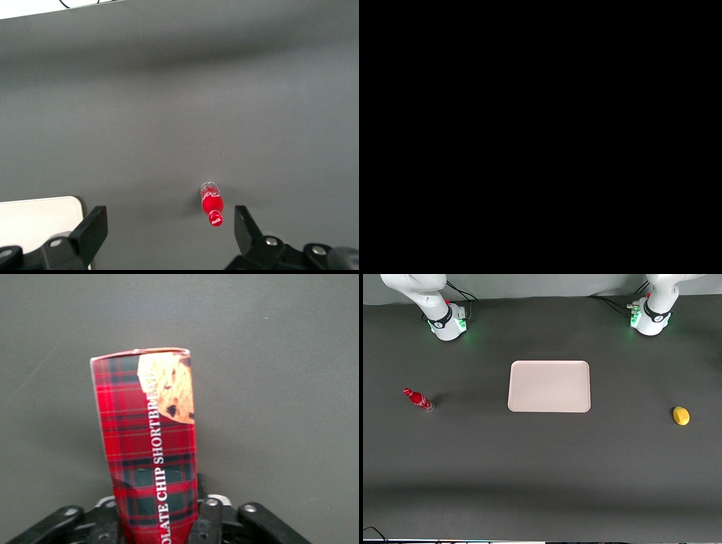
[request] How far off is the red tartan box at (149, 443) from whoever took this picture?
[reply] approx. 3.7 inches
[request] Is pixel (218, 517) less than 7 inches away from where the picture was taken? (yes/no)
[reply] yes
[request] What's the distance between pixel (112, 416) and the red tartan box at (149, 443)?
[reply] approx. 0.8 inches
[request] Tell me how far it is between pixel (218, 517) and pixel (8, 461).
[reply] approx. 6.9 inches
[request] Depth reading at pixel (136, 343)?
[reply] approx. 6.5 inches
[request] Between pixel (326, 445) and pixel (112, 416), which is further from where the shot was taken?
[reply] pixel (326, 445)
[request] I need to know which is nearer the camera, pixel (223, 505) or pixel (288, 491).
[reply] pixel (223, 505)
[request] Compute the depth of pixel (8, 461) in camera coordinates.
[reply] approx. 7.0 inches
